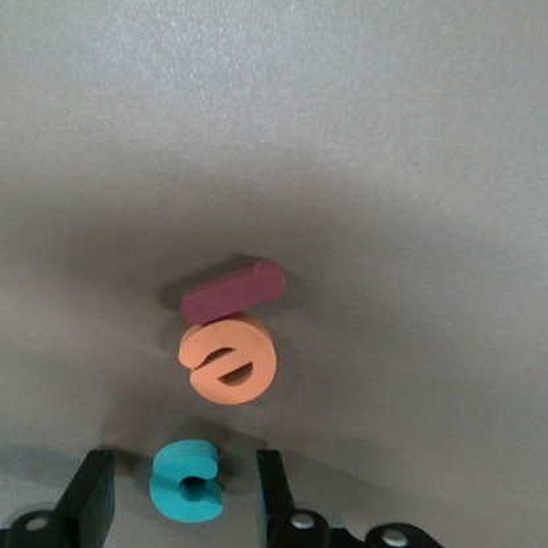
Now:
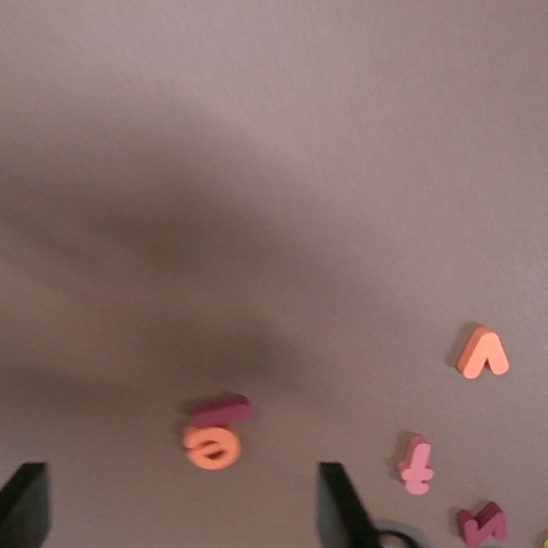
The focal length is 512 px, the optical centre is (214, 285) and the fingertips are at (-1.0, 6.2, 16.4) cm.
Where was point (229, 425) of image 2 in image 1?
[251, 315]
